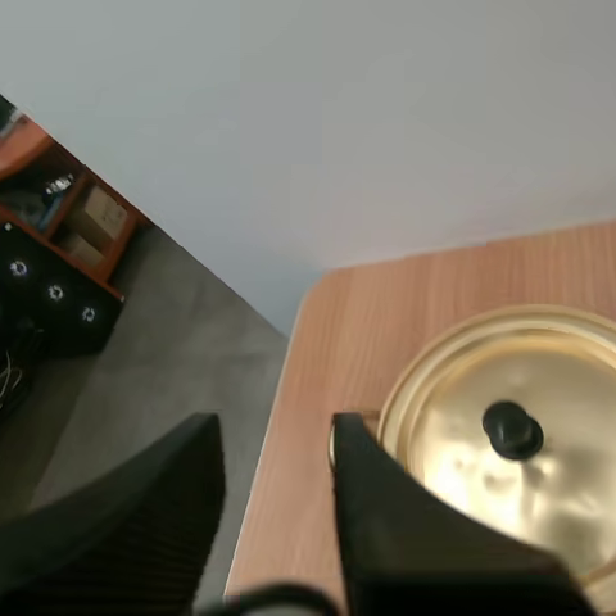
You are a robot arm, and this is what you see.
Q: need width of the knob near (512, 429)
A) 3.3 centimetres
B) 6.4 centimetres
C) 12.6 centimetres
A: A
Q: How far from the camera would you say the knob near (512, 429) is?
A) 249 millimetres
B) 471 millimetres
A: A
